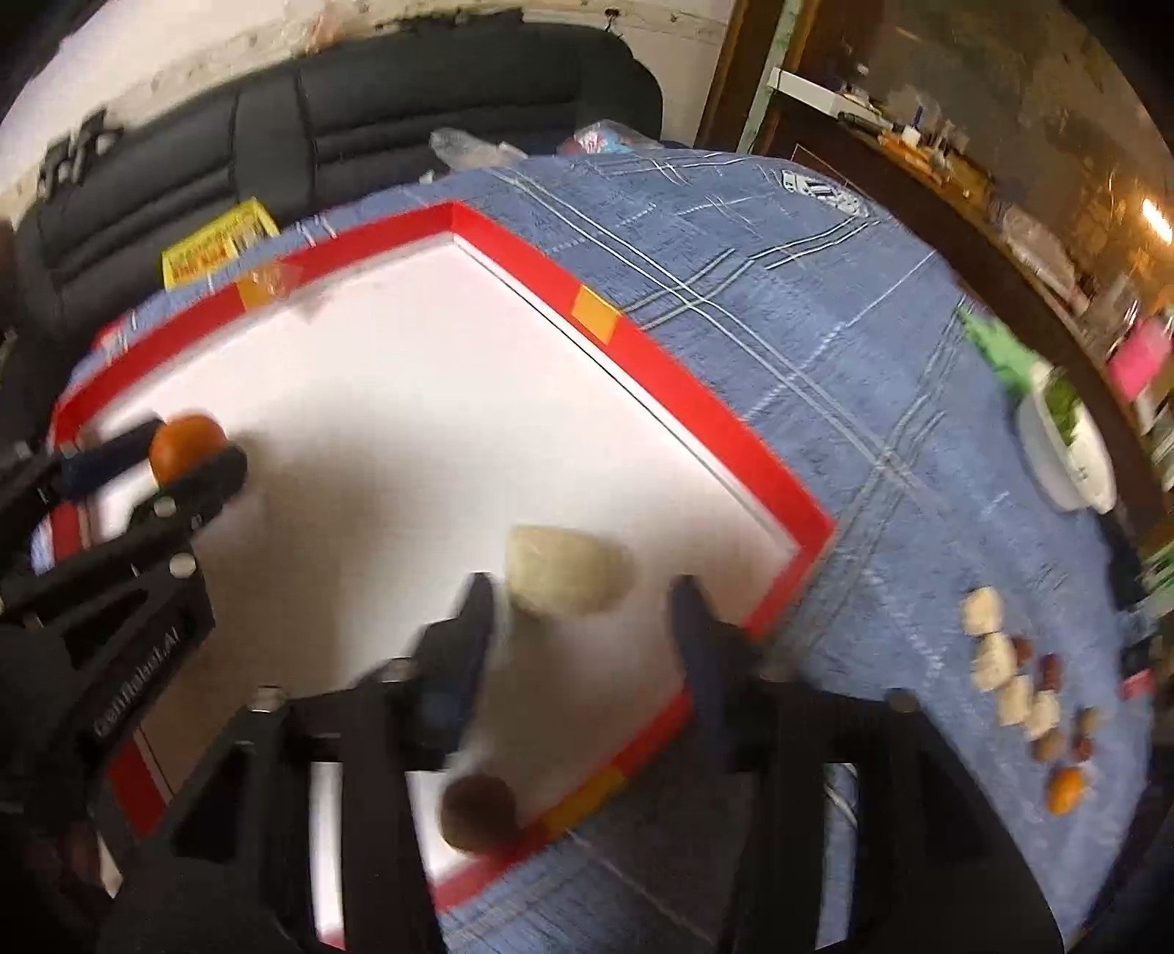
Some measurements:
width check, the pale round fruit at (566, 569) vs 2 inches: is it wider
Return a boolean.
False
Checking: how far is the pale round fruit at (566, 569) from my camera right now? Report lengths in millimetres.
That's 126 millimetres.
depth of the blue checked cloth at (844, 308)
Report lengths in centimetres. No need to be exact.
The blue checked cloth at (844, 308) sits about 27 centimetres away.
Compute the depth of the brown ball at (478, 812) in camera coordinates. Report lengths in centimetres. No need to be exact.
Somewhere near 9 centimetres.
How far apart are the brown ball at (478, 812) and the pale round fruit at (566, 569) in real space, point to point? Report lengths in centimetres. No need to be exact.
That's roughly 7 centimetres.
